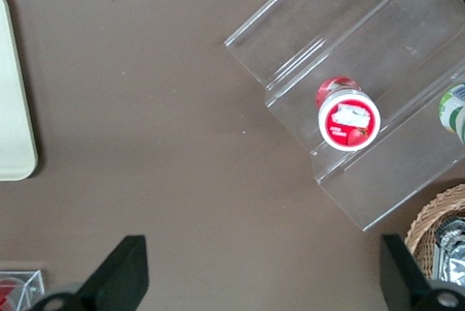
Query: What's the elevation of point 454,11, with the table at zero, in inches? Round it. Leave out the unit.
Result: 3
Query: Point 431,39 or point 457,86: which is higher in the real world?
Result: point 457,86
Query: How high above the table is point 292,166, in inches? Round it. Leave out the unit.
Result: 0
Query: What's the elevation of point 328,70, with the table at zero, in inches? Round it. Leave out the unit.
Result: 3
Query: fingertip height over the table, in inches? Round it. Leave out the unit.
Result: 15
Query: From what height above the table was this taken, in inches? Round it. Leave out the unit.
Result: 20
